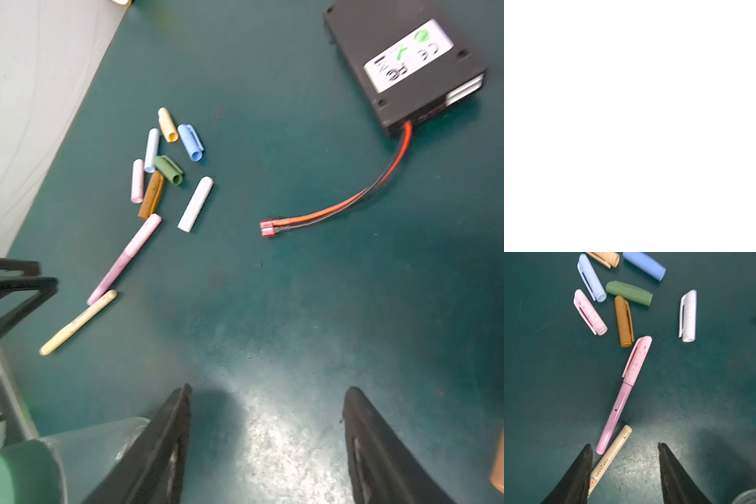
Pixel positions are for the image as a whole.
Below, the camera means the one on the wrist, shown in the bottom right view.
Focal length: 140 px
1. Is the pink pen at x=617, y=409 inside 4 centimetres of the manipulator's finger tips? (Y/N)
N
